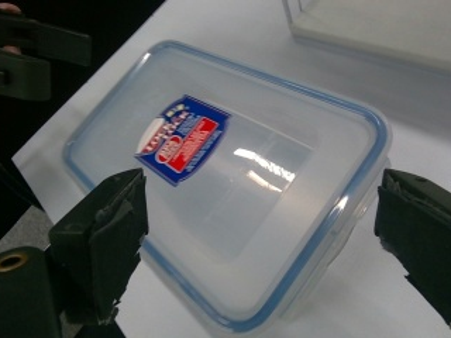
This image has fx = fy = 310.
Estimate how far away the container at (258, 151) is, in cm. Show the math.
Physical size ≈ 12.3 cm
Edge pixels: (147, 262), (303, 86)
Size in pixels = sqrt((303 - 147)^2 + (262 - 86)^2) = 235 px
Distance from the camera = focal length * physical size / size in pixels = 310 * 12.3 / 235 = 16.2 cm
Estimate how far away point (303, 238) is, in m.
0.131
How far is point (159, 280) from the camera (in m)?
0.222
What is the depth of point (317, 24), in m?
0.260
